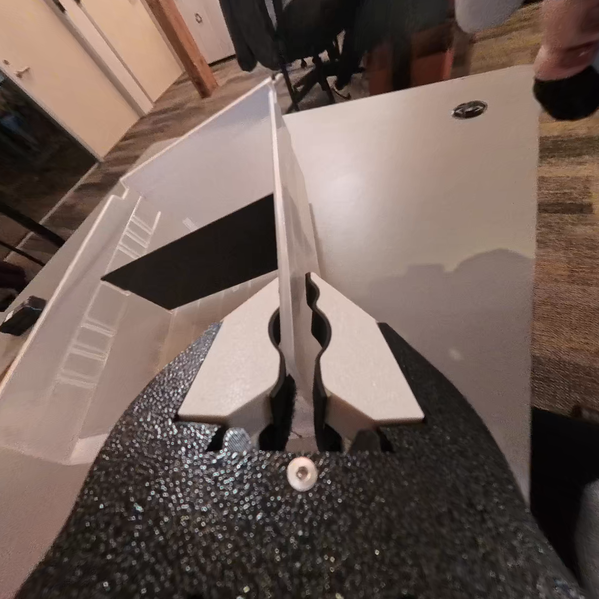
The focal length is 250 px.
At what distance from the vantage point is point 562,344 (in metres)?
0.73

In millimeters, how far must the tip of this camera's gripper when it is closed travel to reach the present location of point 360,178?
212

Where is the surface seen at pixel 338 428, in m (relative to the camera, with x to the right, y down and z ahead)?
(0.011, 0.037, 0.073)

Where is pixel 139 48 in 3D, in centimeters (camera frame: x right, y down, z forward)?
(-215.1, -338.7, 338.7)

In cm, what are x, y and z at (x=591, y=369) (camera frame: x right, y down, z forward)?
(79.4, 19.1, 68.3)

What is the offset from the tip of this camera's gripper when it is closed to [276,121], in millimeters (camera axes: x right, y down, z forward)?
(-17, -115, 32)

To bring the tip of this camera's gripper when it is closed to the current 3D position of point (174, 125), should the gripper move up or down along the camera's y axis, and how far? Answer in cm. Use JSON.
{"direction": "up", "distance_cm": 198.3}

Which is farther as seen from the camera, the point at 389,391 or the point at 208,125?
the point at 208,125

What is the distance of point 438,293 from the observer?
0.670ft

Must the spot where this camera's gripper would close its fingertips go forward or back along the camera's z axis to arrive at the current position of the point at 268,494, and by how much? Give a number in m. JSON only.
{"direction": "back", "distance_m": 0.105}

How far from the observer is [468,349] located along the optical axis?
0.18 m

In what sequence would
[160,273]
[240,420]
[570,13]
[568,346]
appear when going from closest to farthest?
[240,420] → [570,13] → [160,273] → [568,346]

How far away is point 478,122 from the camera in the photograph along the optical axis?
0.920ft

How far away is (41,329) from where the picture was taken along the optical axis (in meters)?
0.19

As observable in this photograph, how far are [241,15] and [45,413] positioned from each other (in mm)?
2106

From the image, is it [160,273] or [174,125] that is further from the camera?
[174,125]

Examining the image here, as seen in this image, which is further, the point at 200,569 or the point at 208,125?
the point at 208,125

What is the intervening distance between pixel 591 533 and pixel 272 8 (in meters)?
2.15

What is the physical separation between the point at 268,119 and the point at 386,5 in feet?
5.03

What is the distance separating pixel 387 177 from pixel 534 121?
145mm

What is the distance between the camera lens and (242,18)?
1435 mm

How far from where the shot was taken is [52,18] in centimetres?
268.8

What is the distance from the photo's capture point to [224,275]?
0.25 m

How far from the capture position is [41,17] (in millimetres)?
2614

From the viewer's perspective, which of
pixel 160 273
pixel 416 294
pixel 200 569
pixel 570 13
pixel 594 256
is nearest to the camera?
pixel 200 569

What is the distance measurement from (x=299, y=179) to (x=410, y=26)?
1570 mm

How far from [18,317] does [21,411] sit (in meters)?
0.34
